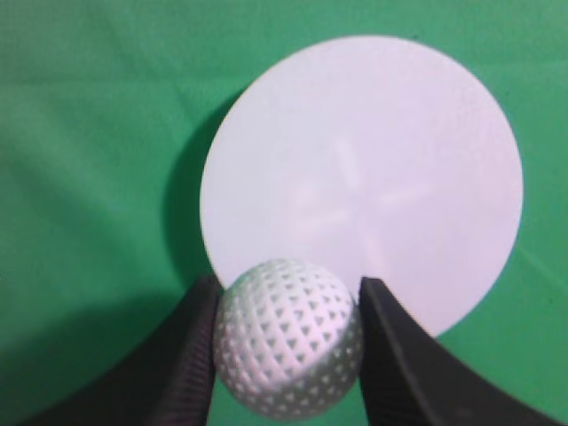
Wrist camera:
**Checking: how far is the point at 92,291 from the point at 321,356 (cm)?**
About 13.4 cm apart.

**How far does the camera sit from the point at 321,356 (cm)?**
Close to 9.6 cm.

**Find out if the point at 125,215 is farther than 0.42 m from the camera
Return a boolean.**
false

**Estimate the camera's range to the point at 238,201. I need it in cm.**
Looks like 16.3 cm.

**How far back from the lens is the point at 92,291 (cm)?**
Depth: 19.3 cm.

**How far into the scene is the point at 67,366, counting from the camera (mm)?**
That's 200 mm.

